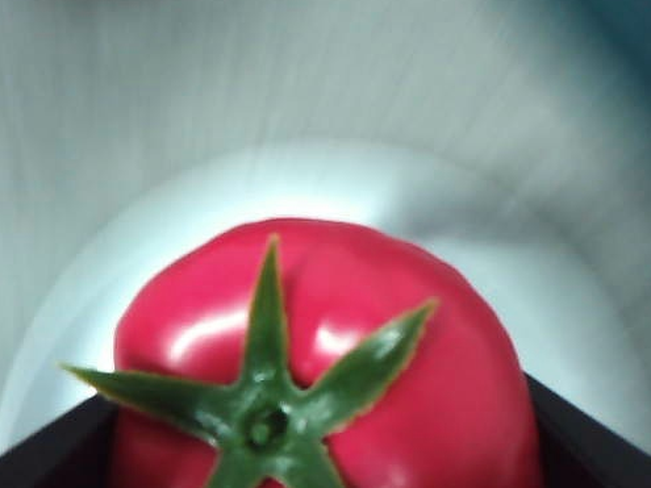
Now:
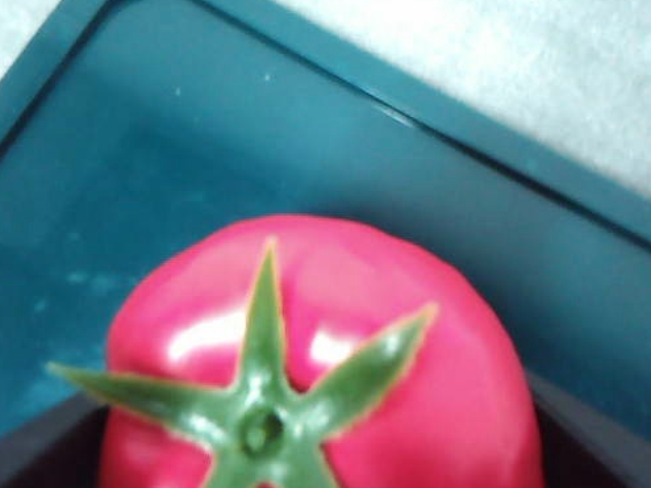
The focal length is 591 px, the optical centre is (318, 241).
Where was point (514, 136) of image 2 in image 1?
out of view
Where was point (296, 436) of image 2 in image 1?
moved
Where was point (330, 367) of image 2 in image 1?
moved
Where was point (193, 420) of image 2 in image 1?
moved
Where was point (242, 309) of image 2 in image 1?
moved
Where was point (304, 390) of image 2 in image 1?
moved
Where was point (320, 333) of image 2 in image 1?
moved
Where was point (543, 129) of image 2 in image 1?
out of view
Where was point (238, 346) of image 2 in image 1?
moved
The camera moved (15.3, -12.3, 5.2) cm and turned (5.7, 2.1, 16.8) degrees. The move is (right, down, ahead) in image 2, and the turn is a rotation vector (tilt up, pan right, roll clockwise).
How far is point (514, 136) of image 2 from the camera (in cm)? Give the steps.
Same point in image 1: out of view, so can't triangulate
Estimated depth ≈ 15.4 cm
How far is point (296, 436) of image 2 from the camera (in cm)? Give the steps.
Same point in image 1: it moved, so can't triangulate
Estimated depth ≈ 7.6 cm
